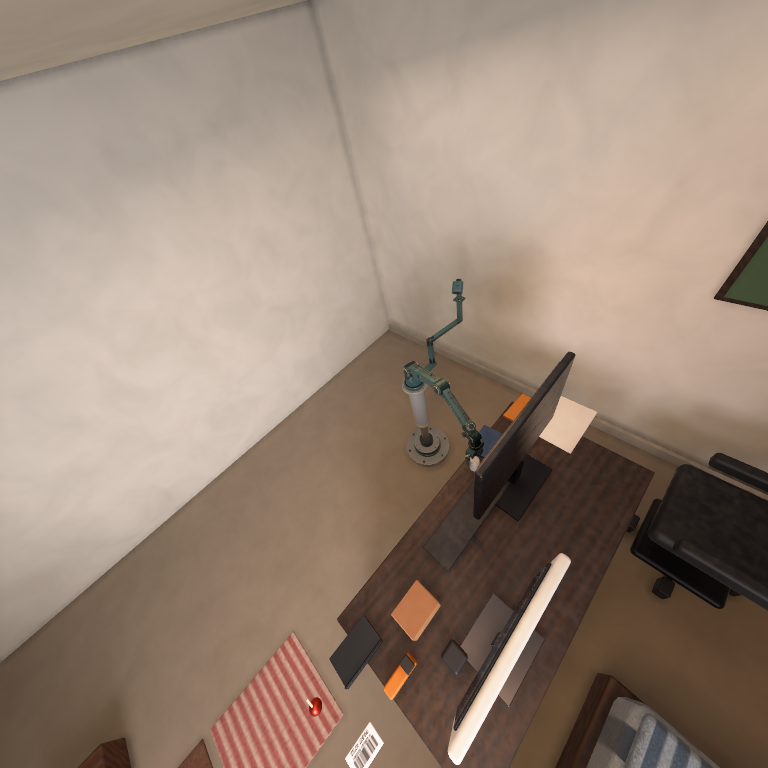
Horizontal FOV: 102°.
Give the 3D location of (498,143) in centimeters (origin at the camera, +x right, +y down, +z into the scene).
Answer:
(65.0, -136.5, 174.8)

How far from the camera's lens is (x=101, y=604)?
2.501 meters

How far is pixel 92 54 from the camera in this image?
1417 mm

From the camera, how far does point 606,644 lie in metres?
1.763

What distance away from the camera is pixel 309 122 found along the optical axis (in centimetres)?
225.6

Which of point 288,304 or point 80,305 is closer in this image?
point 80,305

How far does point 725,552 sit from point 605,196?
1.833 meters

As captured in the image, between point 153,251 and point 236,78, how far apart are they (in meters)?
1.164

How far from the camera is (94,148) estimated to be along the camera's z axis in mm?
1598

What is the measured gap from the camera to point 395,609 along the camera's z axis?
136.6 centimetres

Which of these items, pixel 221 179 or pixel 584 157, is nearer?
pixel 584 157

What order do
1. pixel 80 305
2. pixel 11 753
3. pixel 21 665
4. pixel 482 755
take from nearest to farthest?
pixel 482 755, pixel 80 305, pixel 11 753, pixel 21 665

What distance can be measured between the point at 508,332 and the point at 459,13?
1905mm

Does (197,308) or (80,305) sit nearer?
(80,305)

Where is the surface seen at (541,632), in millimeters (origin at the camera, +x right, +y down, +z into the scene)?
(670, 1056, 1309)

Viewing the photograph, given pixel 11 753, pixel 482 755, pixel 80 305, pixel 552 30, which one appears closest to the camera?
pixel 482 755

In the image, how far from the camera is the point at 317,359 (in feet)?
10.892

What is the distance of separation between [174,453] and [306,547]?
4.547ft

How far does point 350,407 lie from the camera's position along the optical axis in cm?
326.5

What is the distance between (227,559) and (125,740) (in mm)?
1048

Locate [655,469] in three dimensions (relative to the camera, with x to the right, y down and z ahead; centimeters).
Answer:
(201.3, 63.4, 228.3)

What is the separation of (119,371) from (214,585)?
1.759m

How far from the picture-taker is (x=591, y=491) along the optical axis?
1.611 m
